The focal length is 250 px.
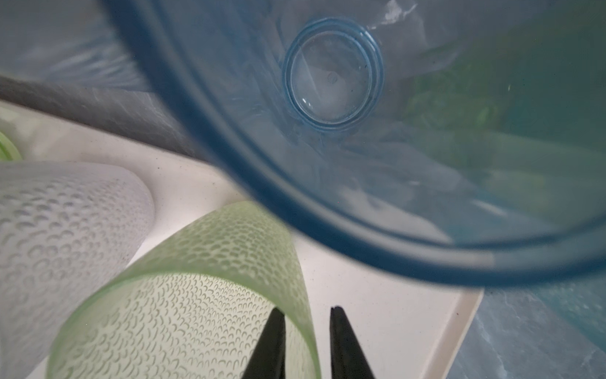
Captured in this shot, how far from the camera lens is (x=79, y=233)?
9.7 centimetres

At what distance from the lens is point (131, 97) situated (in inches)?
5.87

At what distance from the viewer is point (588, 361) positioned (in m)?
0.212

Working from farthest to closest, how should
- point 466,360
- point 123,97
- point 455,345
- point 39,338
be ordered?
point 466,360 > point 455,345 > point 123,97 > point 39,338

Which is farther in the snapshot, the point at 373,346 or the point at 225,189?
the point at 373,346

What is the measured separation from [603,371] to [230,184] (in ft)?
1.154

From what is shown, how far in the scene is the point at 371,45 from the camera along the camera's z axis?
0.484 ft

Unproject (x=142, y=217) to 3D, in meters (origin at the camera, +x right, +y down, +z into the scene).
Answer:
(-0.091, 0.014, 0.145)

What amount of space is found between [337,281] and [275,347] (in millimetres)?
112

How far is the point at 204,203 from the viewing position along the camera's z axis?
0.163 meters

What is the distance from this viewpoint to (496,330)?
20.0 centimetres

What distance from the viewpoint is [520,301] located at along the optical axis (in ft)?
0.640

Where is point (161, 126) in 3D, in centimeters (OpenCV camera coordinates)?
(-8.6, -3.7, 15.4)

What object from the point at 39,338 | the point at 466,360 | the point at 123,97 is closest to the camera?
the point at 39,338

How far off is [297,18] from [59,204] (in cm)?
14.1

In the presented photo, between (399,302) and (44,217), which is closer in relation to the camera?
(44,217)

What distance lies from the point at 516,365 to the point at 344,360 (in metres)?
0.241

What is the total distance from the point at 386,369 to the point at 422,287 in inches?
2.78

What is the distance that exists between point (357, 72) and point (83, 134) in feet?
0.550

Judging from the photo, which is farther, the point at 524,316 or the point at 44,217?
the point at 524,316

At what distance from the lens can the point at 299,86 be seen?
0.152m

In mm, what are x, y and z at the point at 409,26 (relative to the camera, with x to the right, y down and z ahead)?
(66, -94, 146)

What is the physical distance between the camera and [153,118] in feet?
0.500
